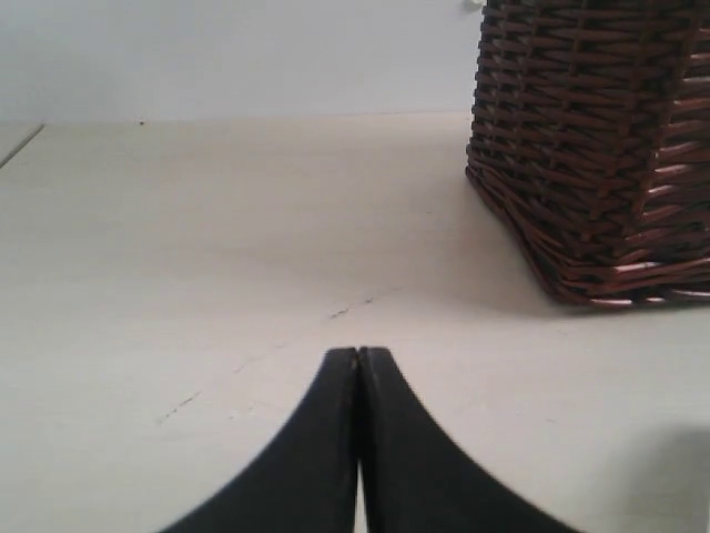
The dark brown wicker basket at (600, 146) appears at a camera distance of 33.9 centimeters.
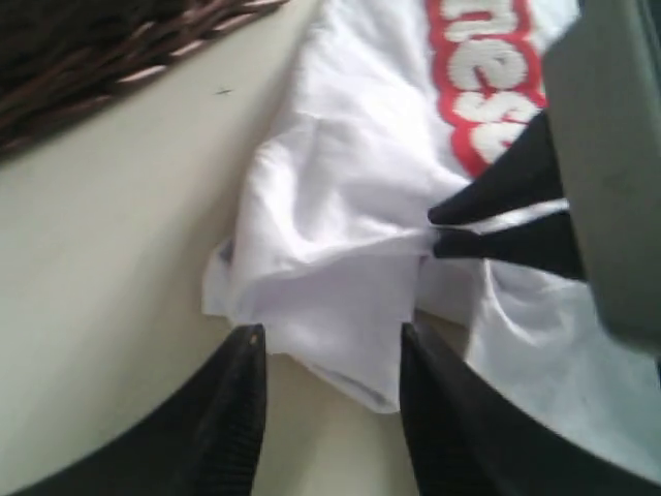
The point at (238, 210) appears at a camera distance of 25.7 centimeters.
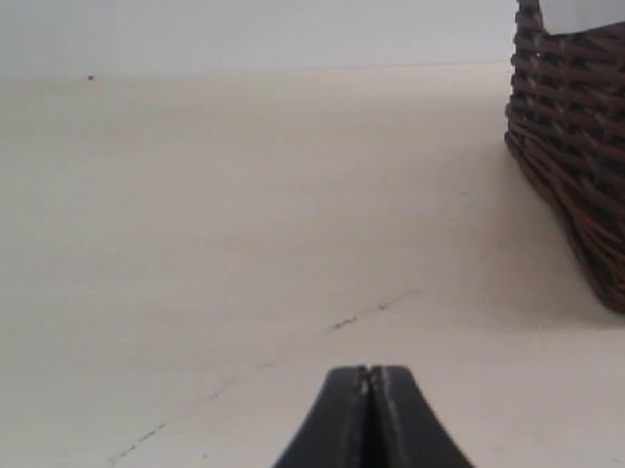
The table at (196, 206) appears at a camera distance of 49.5 centimeters.
